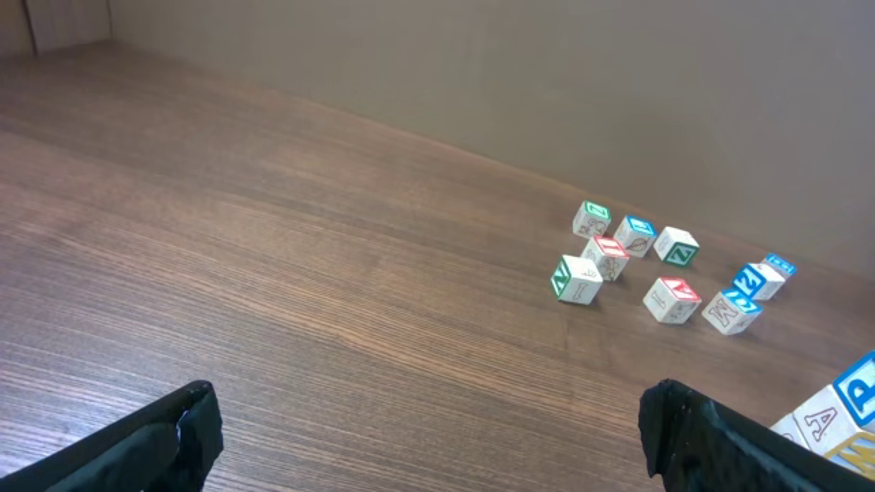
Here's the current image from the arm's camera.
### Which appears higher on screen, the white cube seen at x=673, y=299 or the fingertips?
The white cube seen at x=673, y=299.

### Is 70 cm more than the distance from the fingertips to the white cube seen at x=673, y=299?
Yes.

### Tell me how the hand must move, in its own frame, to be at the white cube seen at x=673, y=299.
Right 20.6 cm, down 14.1 cm, forward 25.9 cm.

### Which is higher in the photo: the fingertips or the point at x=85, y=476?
The fingertips.

